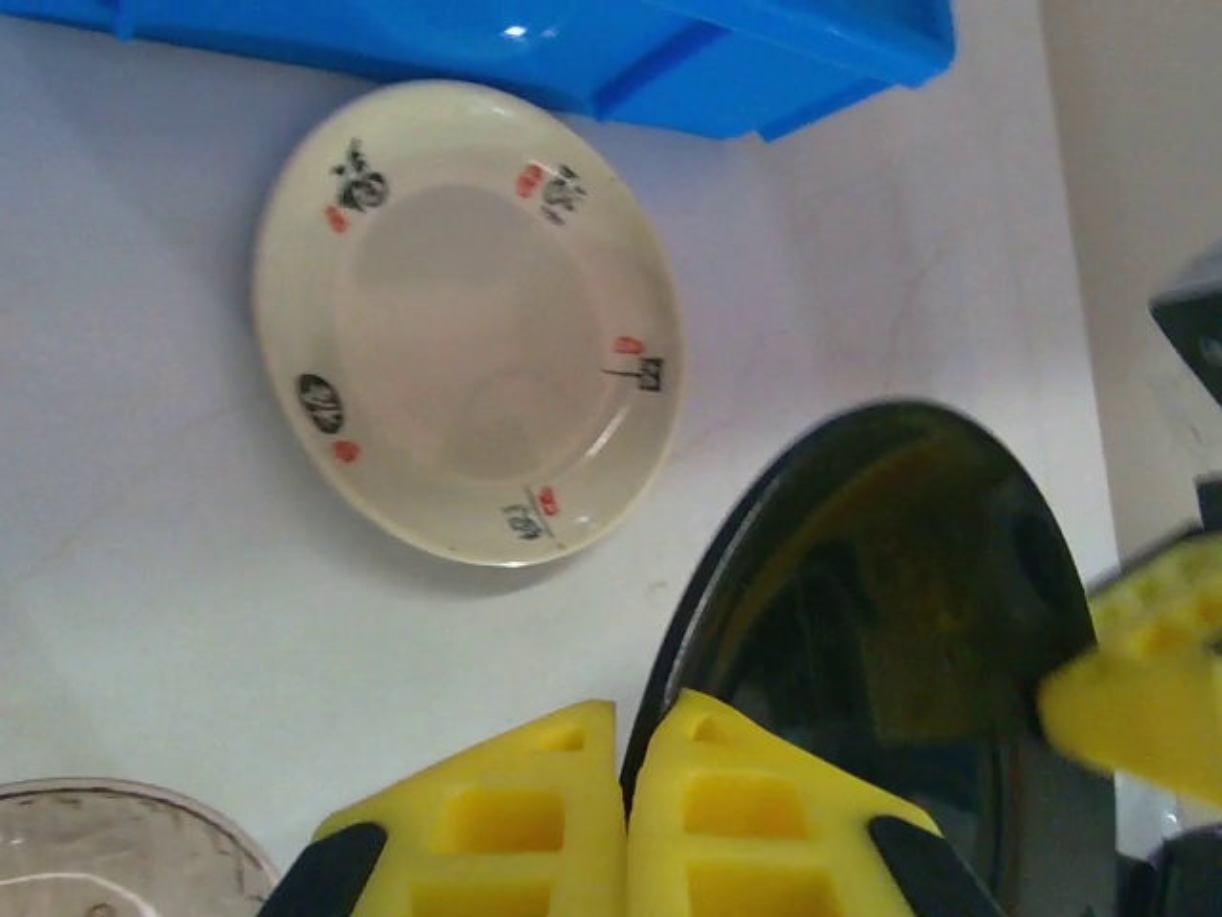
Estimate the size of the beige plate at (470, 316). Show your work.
Real size ≈ 14.8 cm
Edges: (357, 100), (582, 550)
Apparent size = sqrt((582 - 357)^2 + (550 - 100)^2) = 503 px
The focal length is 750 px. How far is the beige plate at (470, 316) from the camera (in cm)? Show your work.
Depth = focal length * real size / apparent size = 750 * 14.8 / 503 = 22.1 cm
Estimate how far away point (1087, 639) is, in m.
0.171
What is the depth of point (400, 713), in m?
0.219
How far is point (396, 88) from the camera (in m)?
0.216
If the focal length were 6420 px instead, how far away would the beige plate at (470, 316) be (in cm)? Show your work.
Depth = focal length * real size / apparent size = 6420 * 14.8 / 503 = 188.9 cm
